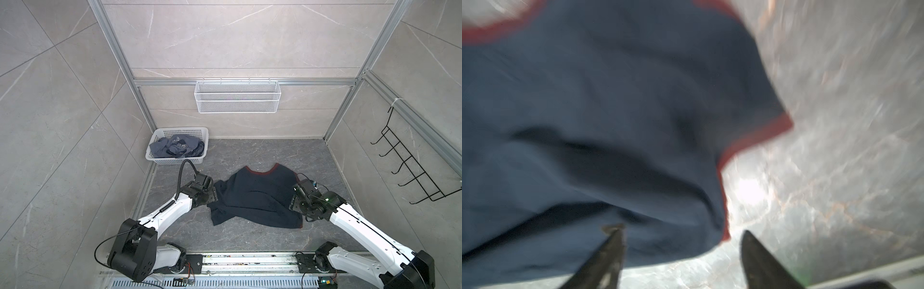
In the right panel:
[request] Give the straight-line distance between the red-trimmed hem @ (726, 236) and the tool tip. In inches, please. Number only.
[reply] 5.0
